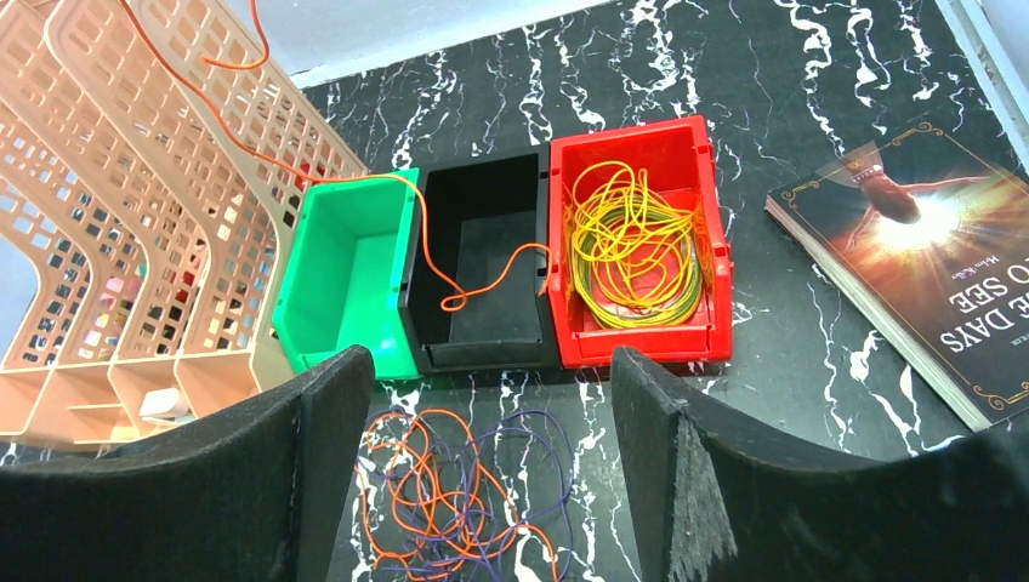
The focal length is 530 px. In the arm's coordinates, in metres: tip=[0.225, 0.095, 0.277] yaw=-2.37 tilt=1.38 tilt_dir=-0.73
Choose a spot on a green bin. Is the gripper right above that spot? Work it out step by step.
Green bin: at (337, 312)
Going straight down, the gripper lands at: (628, 488)
Offset right in the image ~ -0.261 m
Offset up in the image ~ 0.177 m
Image right, in the arm's axes = (cos(yaw), sin(yaw)) = (cos(-2.37), sin(-2.37)) = (-0.717, -0.697)
Image up, in the arm's axes = (-sin(yaw), cos(yaw)) = (0.697, -0.717)
Move = offset right * image right + offset up * image up = -0.261 * (-0.717, -0.697) + 0.177 * (0.697, -0.717) = (0.311, 0.055) m
Target = tip + move = (0.225, 0.095) + (0.311, 0.055) = (0.536, 0.150) m
Distance to move = sqrt(0.311**2 + 0.055**2) = 0.316 m
Lined up (within 0.02 m)? 0.316 >= 0.02, so no
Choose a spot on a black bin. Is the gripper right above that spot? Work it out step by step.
Black bin: at (483, 190)
Going straight down, the gripper lands at: (628, 488)
Offset right in the image ~ -0.097 m
Offset up in the image ~ 0.259 m
Image right, in the arm's axes = (cos(yaw), sin(yaw)) = (cos(-2.37), sin(-2.37)) = (-0.717, -0.697)
Image up, in the arm's axes = (-sin(yaw), cos(yaw)) = (0.697, -0.717)
Move = offset right * image right + offset up * image up = -0.097 * (-0.717, -0.697) + 0.259 * (0.697, -0.717) = (0.250, -0.118) m
Target = tip + move = (0.225, 0.095) + (0.250, -0.118) = (0.475, -0.023) m
Distance to move = sqrt(0.250**2 + (-0.118)**2) = 0.276 m
Lined up (within 0.02 m)? 0.276 >= 0.02, so no
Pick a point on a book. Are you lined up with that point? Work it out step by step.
Book: at (905, 217)
Going straight down, the gripper lands at: (628, 488)
Offset right in the image ~ 0.224 m
Offset up in the image ~ 0.174 m
Image right, in the arm's axes = (cos(yaw), sin(yaw)) = (cos(-2.37), sin(-2.37)) = (-0.717, -0.697)
Image up, in the arm's axes = (-sin(yaw), cos(yaw)) = (0.697, -0.717)
Move = offset right * image right + offset up * image up = 0.224 * (-0.717, -0.697) + 0.174 * (0.697, -0.717) = (-0.039, -0.281) m
Target = tip + move = (0.225, 0.095) + (-0.039, -0.281) = (0.186, -0.186) m
Distance to move = sqrt((-0.039)**2 + (-0.281)**2) = 0.284 m
Lined up (within 0.02 m)? 0.284 >= 0.02, so no
